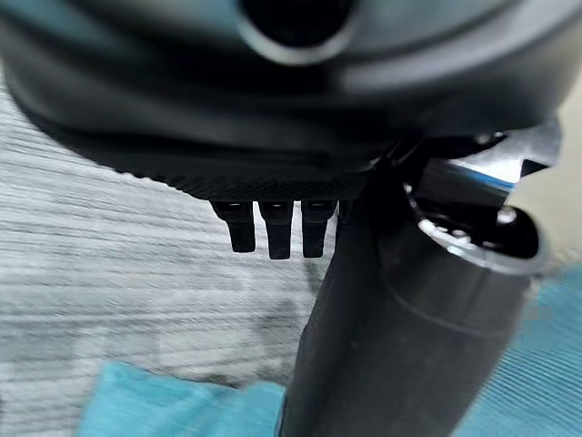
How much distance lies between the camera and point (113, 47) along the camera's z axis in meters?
0.044

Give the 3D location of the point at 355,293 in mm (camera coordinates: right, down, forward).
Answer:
(12, 16, 67)

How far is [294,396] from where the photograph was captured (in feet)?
0.299

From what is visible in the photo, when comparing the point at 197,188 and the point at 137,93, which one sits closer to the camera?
the point at 137,93

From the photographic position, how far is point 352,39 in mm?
44

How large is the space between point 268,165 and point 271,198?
2.7 centimetres

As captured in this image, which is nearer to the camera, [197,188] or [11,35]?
[11,35]

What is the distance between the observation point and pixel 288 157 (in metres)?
0.060

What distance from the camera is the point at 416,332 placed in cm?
5.8

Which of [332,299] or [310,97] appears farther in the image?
[332,299]

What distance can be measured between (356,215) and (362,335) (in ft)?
0.097

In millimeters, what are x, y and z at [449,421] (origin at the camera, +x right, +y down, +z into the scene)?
(36, 48, 69)

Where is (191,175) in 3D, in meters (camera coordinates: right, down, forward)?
(-0.027, -0.013, 0.066)

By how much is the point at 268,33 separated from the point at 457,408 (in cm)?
8.9

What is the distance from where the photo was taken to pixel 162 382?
23.5 centimetres

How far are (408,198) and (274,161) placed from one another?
1.17 inches

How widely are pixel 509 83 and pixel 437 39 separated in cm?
1.5

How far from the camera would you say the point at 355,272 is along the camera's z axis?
6.7 centimetres

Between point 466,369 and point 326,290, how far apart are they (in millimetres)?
39

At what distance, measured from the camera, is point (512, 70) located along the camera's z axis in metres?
0.045

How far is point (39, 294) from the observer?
209 mm
